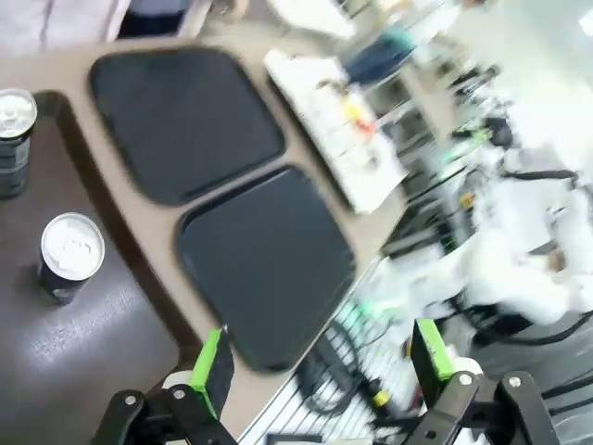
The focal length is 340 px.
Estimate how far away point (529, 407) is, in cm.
7.0
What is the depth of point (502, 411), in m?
0.08
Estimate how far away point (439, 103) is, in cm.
259.4
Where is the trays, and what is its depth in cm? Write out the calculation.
Pixel: (264, 264)
Edges: (229, 194), (314, 337)
Size in the image = √((314 - 229)² + (337 - 194)²) = 166 px
True size ≈ 26.7 cm
Depth = focal length · true size / size in the image = 340 · 26.7 / 166 = 54.7 cm
